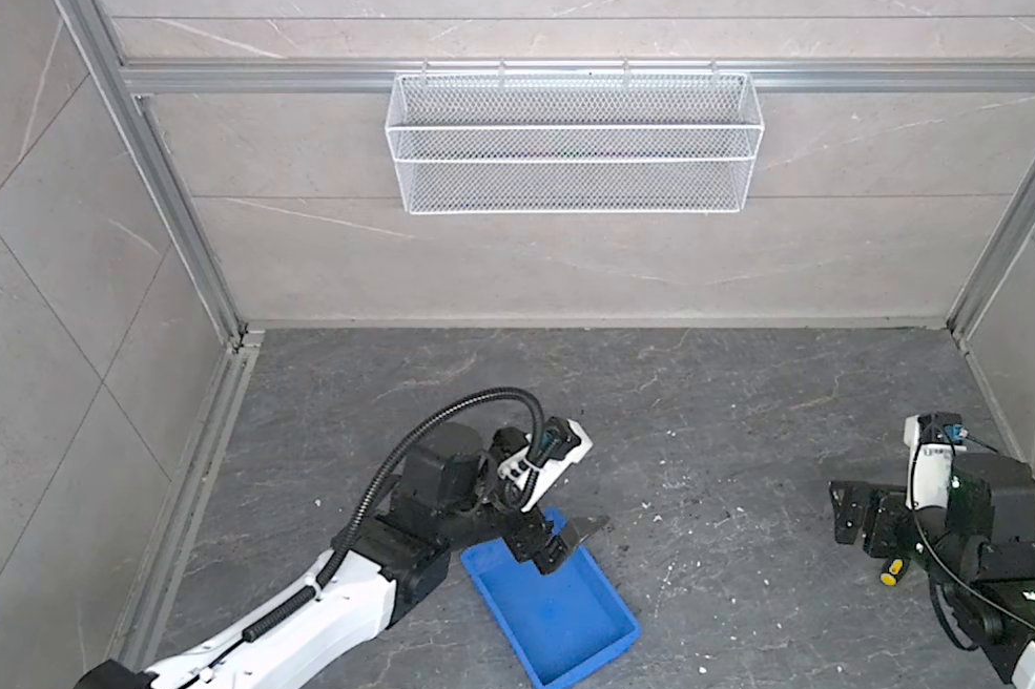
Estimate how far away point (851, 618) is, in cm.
93.1
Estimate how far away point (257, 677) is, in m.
0.475
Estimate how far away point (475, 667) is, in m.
0.885
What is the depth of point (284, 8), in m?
0.890
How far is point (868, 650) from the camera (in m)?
0.899
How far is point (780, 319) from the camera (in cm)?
126.2
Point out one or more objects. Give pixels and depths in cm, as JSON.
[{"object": "white wire mesh basket", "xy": [449, 155], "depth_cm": 95.9}]
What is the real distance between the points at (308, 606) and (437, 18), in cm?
68.9
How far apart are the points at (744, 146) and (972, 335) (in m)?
0.624
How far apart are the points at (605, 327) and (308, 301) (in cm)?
48.3
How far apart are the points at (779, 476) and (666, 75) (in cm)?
54.5
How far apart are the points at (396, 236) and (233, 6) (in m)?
0.359
